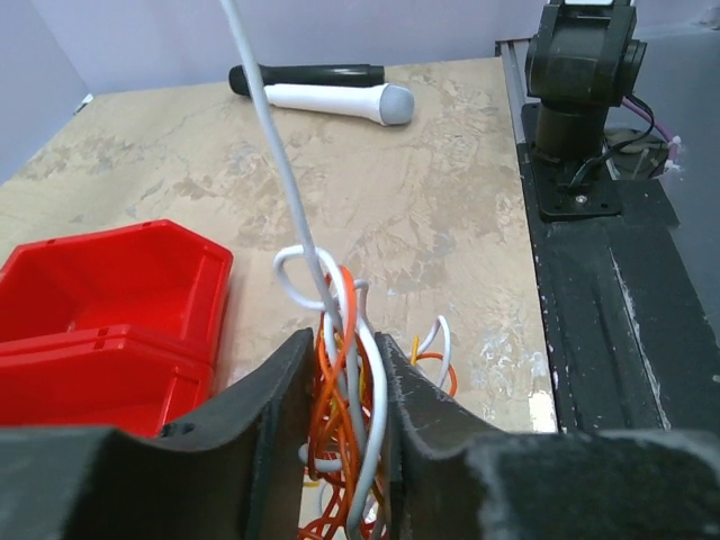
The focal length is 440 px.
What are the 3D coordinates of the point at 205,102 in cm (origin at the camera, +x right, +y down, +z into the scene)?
(-25.6, -27.0, 69.0)

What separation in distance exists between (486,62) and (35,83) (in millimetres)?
721

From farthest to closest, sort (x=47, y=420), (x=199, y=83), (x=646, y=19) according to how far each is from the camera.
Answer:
(x=199, y=83) → (x=646, y=19) → (x=47, y=420)

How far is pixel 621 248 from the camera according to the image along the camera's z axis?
0.370m

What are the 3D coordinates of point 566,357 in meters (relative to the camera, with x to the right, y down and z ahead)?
(0.145, 0.061, 0.318)

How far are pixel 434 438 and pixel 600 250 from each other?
0.362m

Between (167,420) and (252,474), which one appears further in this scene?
(167,420)

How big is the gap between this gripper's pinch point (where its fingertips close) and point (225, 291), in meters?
0.262

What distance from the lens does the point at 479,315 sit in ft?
1.170

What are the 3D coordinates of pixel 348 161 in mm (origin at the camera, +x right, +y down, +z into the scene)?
(-23, -134, 526)

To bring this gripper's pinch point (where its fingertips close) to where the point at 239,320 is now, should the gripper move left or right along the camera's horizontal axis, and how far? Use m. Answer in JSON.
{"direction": "left", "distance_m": 0.106}

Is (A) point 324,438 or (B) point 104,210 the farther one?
(B) point 104,210

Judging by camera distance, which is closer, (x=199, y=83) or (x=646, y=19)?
(x=646, y=19)

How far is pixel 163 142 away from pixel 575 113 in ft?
1.761

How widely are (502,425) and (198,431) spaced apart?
265 millimetres

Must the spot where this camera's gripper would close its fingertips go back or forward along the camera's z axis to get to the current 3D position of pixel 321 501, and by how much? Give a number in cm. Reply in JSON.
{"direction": "forward", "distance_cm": 13.3}

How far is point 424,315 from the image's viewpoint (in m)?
0.365

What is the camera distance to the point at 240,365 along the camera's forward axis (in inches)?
14.15

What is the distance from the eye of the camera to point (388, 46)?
0.676 m

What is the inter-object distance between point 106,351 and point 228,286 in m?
0.142

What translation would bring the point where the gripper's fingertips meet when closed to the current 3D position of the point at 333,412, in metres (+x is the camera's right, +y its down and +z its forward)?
(-0.001, 0.014, -0.026)

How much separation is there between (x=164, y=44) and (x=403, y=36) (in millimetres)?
400

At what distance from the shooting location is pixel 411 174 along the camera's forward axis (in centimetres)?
49.1

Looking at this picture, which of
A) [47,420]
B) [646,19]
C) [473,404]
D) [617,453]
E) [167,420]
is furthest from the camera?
[646,19]

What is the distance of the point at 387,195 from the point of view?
473mm

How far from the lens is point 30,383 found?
12.21 inches

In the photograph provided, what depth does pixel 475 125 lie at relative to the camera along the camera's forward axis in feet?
1.760
